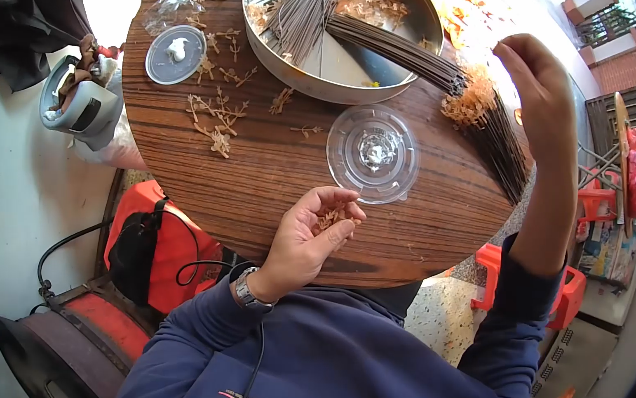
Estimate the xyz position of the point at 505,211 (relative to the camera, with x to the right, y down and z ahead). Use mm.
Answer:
(368, 28, 394)

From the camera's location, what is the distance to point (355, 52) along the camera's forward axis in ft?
1.086

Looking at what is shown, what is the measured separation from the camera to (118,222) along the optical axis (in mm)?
513

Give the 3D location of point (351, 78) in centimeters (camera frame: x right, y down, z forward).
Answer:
(5.0, -17.1, 33.0)

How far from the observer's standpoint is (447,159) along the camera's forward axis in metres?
0.365

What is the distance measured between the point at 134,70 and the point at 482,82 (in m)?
0.566

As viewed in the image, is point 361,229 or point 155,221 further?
point 155,221

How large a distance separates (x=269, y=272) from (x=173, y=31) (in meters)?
0.381

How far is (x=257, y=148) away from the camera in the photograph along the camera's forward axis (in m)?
0.322

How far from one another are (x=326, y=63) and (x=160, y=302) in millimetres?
669

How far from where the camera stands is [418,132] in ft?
1.159

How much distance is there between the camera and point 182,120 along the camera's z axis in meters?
0.300

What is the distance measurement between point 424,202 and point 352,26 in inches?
11.33

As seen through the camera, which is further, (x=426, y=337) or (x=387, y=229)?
(x=426, y=337)

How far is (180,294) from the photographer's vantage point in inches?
21.24

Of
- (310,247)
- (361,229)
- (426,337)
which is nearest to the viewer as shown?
(310,247)

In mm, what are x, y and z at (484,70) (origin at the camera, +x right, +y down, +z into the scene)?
(299, -219, 329)

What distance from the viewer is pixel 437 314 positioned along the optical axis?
3.757 ft

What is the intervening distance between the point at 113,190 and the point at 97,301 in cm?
60.4

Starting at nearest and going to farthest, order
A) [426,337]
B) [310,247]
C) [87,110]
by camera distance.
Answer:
[310,247], [87,110], [426,337]

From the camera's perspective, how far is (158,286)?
52.7 centimetres

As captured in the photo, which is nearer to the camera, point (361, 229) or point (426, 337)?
point (361, 229)

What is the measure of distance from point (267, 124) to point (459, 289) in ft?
4.350
